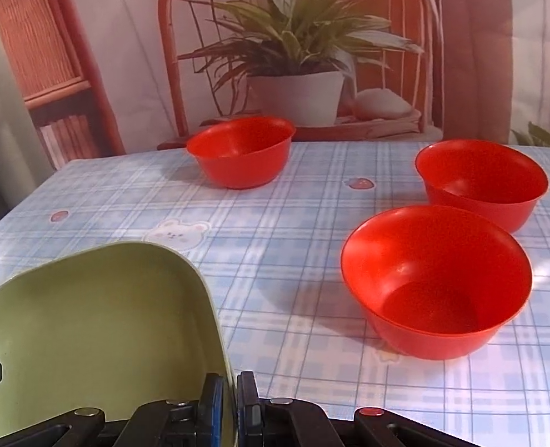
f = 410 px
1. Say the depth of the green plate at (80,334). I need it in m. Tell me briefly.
The green plate at (80,334) has a depth from the camera of 0.176 meters.
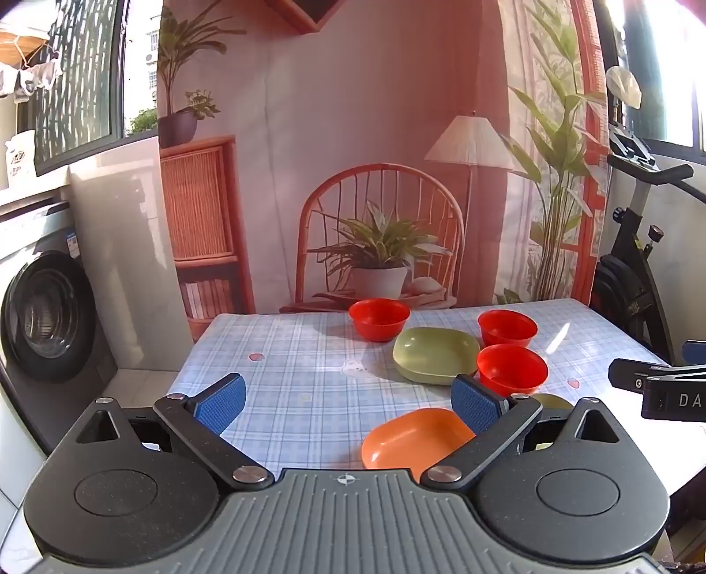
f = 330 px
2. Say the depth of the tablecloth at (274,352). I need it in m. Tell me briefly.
The tablecloth at (274,352) has a depth from the camera of 0.594 meters.
